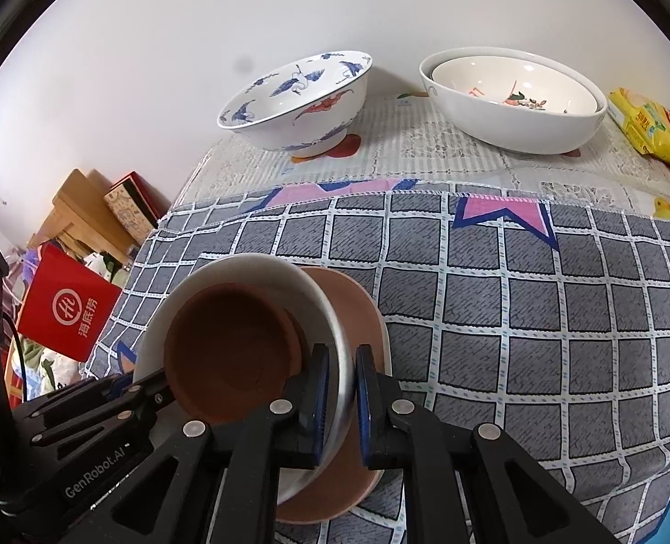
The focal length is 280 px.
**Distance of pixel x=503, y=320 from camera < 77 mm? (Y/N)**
N

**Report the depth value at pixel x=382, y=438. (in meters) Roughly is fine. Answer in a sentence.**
The camera is separated from pixel x=382, y=438 by 0.07 m.

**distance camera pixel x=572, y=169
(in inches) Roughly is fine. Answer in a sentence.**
From where the picture was taken, pixel x=572, y=169 is about 7 in away.

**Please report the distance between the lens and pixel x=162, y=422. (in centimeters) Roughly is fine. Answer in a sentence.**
The depth of pixel x=162, y=422 is 11 cm.

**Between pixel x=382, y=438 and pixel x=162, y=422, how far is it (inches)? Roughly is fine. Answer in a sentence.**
The real-world distance between pixel x=162, y=422 and pixel x=382, y=438 is approximately 5 in.

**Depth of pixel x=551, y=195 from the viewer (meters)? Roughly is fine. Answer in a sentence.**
The camera is separated from pixel x=551, y=195 by 0.17 m.

